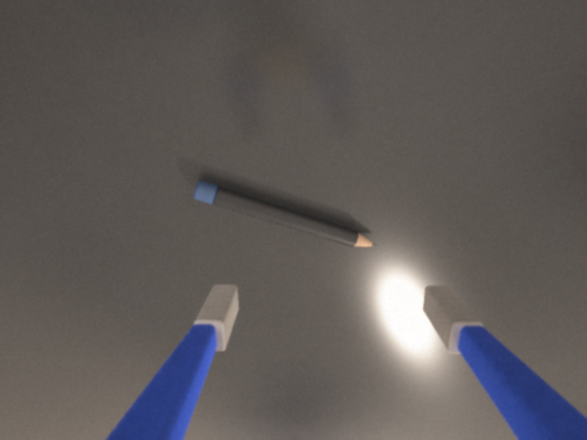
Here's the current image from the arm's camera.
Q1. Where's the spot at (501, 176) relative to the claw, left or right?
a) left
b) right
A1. b

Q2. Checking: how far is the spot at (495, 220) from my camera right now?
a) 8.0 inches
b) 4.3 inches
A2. a

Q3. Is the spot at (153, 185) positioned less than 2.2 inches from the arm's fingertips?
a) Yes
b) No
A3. b

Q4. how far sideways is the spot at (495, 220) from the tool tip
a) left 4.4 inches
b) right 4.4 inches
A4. b

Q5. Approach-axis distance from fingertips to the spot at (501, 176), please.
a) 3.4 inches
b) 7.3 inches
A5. a

